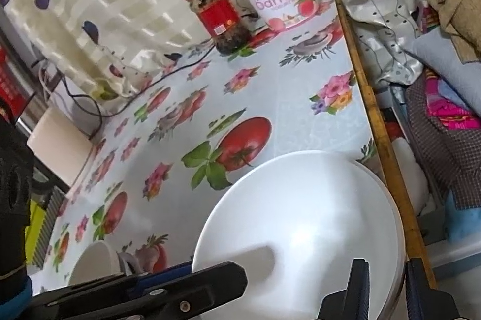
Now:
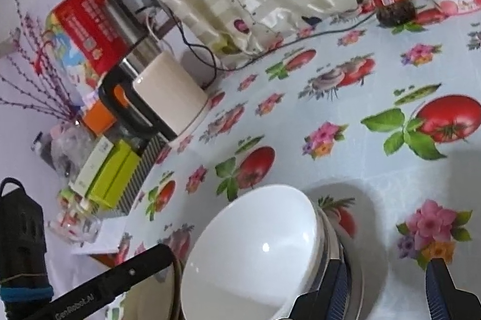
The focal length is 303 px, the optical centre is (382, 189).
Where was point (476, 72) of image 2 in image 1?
[277, 90]
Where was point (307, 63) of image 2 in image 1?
[162, 102]
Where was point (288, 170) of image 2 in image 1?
[133, 213]
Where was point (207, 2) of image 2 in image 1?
[86, 52]
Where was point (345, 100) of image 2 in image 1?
[177, 138]
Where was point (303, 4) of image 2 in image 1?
[163, 42]
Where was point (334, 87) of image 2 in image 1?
[172, 126]
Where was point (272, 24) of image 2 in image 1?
[139, 66]
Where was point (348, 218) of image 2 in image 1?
[163, 254]
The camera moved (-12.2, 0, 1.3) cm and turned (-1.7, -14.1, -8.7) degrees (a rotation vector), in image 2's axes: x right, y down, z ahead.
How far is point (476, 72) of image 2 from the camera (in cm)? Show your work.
Match in image 1: (277, 90)
Lens distortion: too large to triangulate
Estimated depth ≈ 30.4 cm
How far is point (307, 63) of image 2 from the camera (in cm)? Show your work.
Match in image 1: (162, 102)
Lens distortion: too large to triangulate
Estimated depth ≈ 48.1 cm
